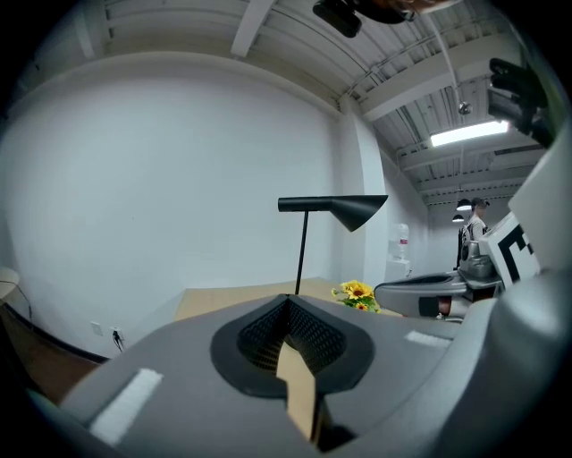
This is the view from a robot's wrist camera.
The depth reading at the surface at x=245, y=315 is seven centimetres.
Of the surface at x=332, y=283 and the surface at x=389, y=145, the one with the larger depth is the surface at x=389, y=145.
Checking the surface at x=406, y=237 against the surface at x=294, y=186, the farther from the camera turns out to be the surface at x=406, y=237.
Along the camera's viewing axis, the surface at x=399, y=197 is two hundred twenty-four centimetres out.
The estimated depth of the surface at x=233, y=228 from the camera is seventy-nine centimetres.
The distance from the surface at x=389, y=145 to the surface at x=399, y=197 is one hundred seven centimetres.
